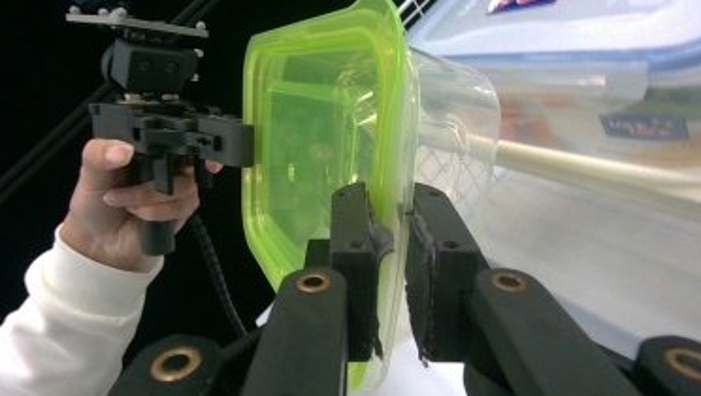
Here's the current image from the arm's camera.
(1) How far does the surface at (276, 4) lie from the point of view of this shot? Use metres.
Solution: About 1.115 metres.
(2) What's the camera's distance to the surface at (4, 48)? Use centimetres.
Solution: About 89.7 centimetres.
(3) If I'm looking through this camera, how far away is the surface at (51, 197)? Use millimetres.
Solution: About 1013 millimetres.
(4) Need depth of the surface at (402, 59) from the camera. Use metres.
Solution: About 0.089 metres.
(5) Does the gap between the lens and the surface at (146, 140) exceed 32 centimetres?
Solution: No.
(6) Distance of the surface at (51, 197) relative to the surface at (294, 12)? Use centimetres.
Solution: About 79.5 centimetres.
